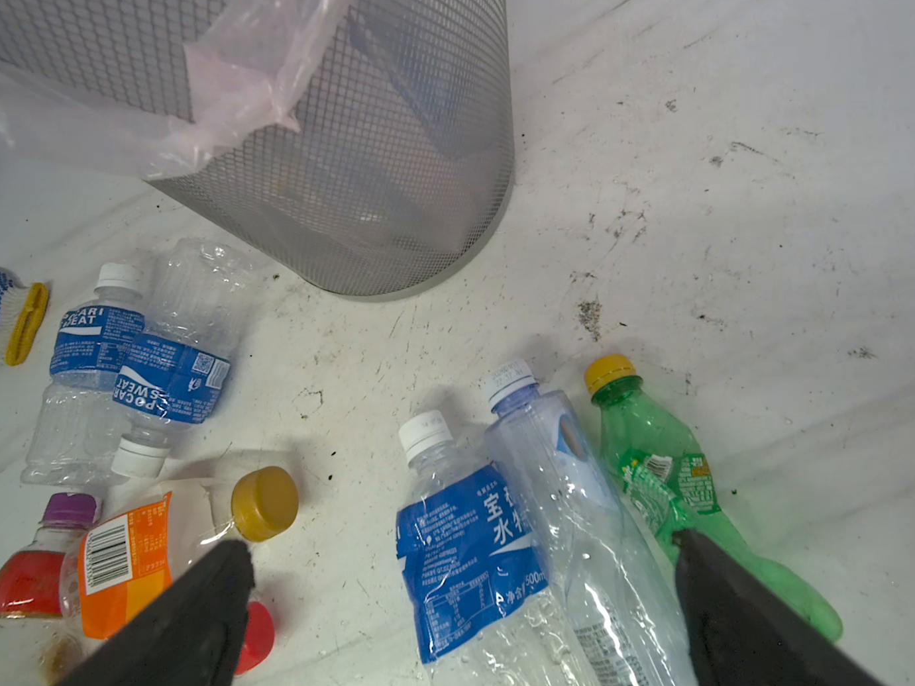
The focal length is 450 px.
Operator: If x runs from the photo's left edge rightward, is the green bottle at (652, 455)'s x minus the blue-labelled bottle at (175, 370)'s x positive?
Robot: Yes
Operator: Reading the scene right to left like a line of text, which comes first, the yellow cap at (263, 500) or the white cap at (427, 430)?
Robot: The white cap
Operator: If the yellow cap at (263, 500) were nudged away from the picture's centre line, which way would it travel, right or left?
Robot: Left
Operator: Which has fewer pixel columns between it and the image's left edge: the white cap at (427, 430) or the blue-labelled bottle at (175, 370)?
Robot: The blue-labelled bottle
Operator: For someone being photographed and looking back at this camera, is the green bottle at (652, 455) on their left or right?
Robot: Left
